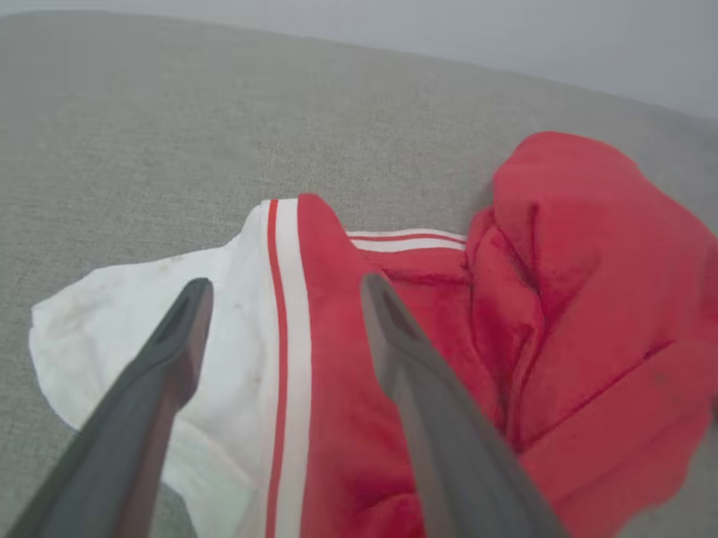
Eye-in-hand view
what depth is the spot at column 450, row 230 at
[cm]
Around 23.5 centimeters
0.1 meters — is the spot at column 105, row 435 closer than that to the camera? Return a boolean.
True
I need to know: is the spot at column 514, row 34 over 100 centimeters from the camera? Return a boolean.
False
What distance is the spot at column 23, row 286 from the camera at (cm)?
Around 15.8 centimeters
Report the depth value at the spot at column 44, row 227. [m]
Around 0.177 meters
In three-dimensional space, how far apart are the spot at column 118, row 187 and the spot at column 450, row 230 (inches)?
Around 7.7 inches
